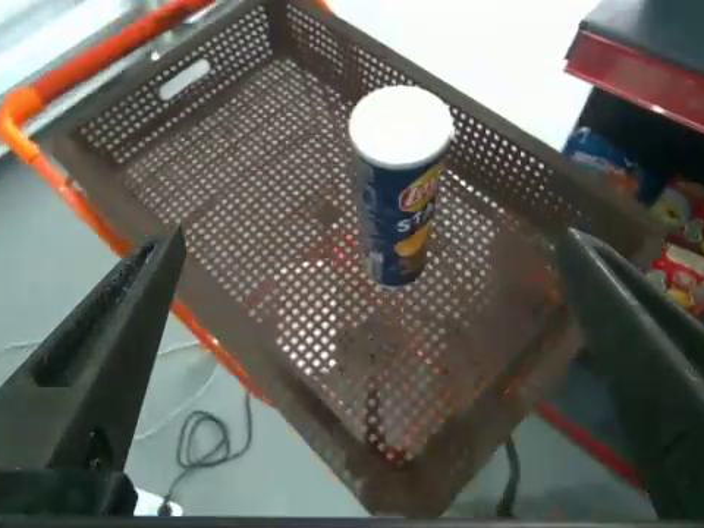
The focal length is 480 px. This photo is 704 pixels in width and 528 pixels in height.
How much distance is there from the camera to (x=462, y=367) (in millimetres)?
485

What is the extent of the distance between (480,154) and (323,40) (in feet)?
0.775

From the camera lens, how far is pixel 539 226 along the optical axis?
522 millimetres

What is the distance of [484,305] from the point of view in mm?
507

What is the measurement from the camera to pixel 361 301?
0.518 metres

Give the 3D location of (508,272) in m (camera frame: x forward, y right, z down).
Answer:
(0.517, 0.166, 0.009)

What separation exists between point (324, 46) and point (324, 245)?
0.802 feet

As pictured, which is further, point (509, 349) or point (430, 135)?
point (509, 349)

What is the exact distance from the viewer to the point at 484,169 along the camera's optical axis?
526 mm

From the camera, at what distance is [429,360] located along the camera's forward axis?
0.489 meters

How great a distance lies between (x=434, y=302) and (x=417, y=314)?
0.90 inches

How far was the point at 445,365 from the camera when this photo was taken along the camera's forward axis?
48.7 centimetres

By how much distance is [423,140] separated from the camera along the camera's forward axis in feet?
1.026

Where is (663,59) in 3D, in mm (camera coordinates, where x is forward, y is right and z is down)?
(469, 298, -196)

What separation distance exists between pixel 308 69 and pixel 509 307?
0.384m

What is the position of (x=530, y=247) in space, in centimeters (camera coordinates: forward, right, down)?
(52.4, 19.2, -1.8)

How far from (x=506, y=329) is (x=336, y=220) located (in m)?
0.218

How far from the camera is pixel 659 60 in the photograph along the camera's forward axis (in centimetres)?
47.0

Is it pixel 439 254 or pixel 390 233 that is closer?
pixel 390 233

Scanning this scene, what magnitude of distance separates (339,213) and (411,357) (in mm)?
183
